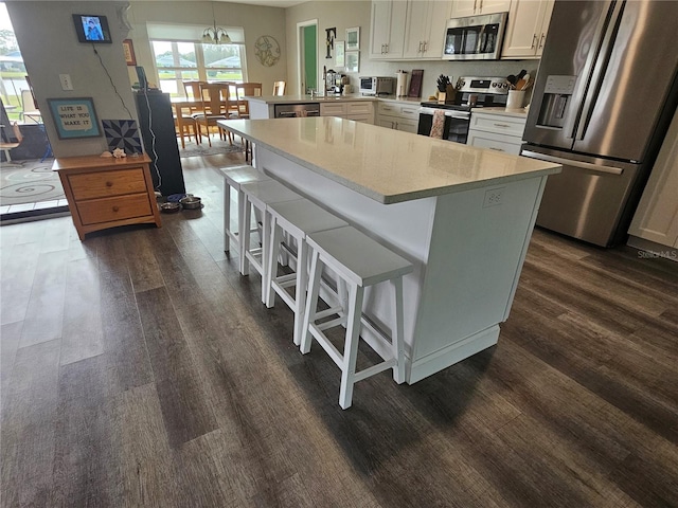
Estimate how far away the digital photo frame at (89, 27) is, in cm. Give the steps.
Edges: (75, 28), (109, 28)
Real span ~ 25.7 cm
Span in the image = 109 - 75 = 34 px
Focal length ~ 360 px
Depth = focal length * real span / span in the image = 360 * 25.7 / 34 = 272.1 cm
